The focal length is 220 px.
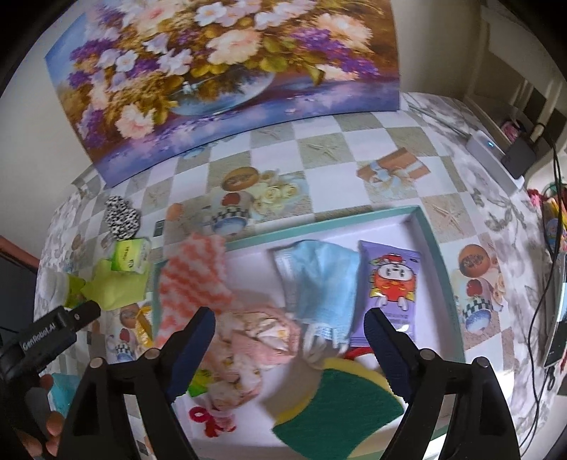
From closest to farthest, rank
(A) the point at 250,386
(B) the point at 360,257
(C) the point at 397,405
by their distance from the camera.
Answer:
(C) the point at 397,405
(A) the point at 250,386
(B) the point at 360,257

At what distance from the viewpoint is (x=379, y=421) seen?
11.4cm

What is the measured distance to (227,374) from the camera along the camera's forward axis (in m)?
0.15

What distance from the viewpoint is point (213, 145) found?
0.31 metres

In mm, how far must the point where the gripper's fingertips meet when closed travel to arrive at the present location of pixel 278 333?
52

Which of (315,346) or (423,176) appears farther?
(423,176)

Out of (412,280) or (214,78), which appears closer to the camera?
(412,280)

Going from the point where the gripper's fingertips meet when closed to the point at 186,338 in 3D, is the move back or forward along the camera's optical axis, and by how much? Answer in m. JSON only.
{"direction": "back", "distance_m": 0.051}

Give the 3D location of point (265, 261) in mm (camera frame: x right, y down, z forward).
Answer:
(-23, 12, 223)

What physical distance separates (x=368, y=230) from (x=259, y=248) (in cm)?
11.2

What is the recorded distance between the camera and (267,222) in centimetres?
24.4

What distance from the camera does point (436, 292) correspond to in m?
0.18

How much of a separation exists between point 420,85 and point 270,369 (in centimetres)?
55.4

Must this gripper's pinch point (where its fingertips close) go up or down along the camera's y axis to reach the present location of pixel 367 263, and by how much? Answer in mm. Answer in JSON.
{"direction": "up", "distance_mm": 23}

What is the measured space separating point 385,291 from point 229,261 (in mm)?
160

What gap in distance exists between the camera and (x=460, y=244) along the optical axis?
0.634ft

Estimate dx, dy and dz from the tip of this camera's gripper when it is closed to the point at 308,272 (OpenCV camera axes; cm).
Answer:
(1.7, -1.6, 5.5)

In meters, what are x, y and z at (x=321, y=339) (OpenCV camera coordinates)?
(0.030, 0.081, 0.181)

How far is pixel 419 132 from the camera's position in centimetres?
25.2

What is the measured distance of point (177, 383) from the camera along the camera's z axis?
62 mm

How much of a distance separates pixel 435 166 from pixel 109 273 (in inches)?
20.28

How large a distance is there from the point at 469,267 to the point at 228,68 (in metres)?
0.41

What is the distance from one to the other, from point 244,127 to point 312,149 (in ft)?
0.40

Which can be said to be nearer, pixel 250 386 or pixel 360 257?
pixel 250 386

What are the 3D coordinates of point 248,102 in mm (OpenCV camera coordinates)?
(-58, -221, 270)

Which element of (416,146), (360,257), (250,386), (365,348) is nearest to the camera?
(250,386)

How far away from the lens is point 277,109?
11.16 inches
